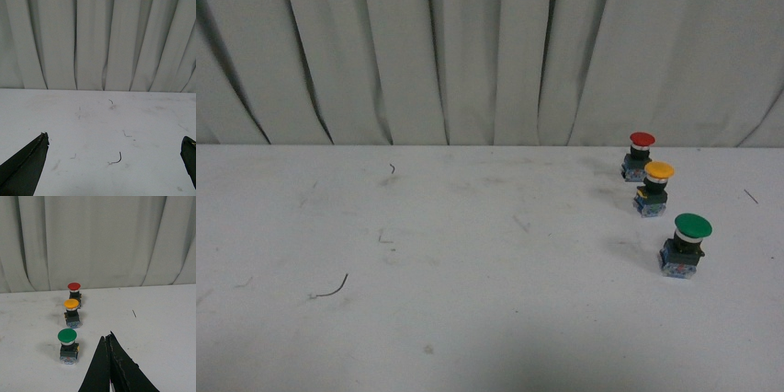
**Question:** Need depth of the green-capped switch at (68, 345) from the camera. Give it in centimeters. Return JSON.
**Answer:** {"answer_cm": 37.1}

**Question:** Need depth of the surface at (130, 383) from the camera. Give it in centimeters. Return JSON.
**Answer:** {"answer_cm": 6.6}

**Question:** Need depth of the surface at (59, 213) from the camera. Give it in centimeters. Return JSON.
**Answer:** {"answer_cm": 52.3}

